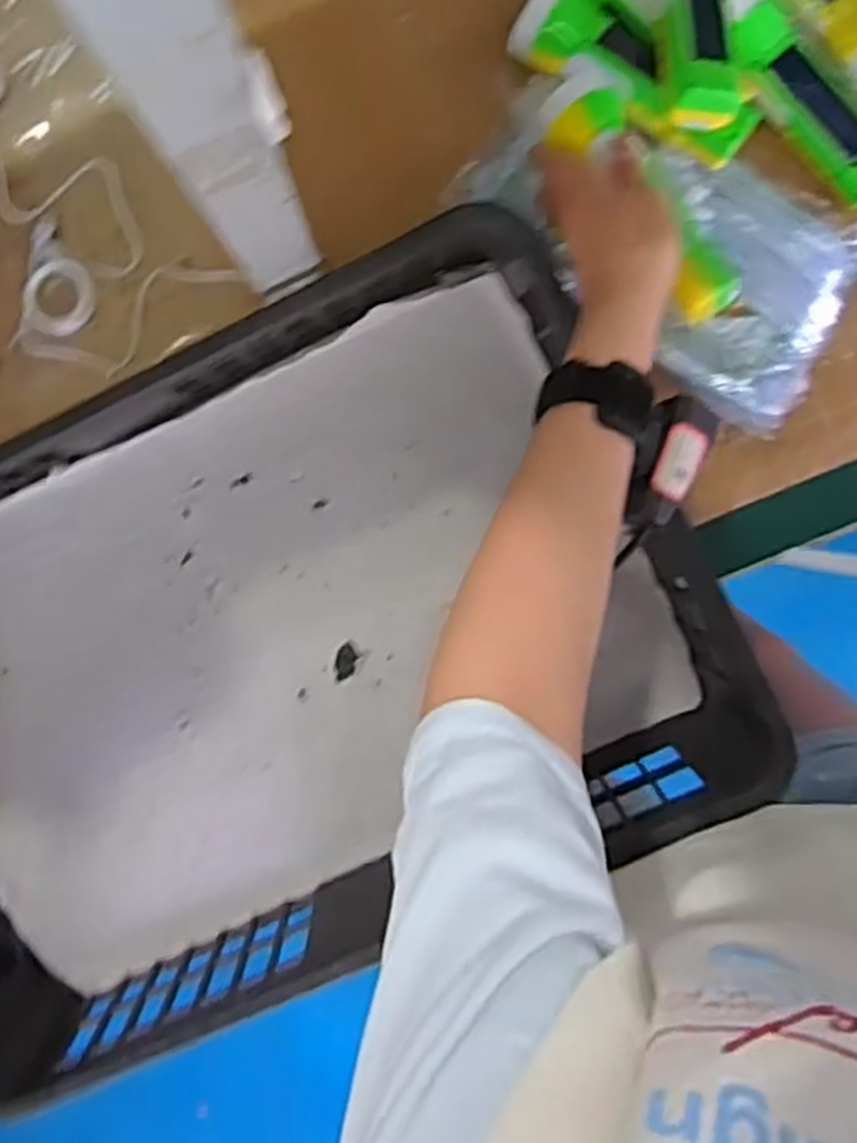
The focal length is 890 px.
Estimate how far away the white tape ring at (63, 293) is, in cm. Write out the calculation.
Opposite edges: (58, 257), (58, 340)
True size ≈ 6.5 cm
Size in the image = 340 - 257 = 83 px
Distance from the camera = focal length · true size / size in the image = 890 · 6.5 / 83 = 69.7 cm
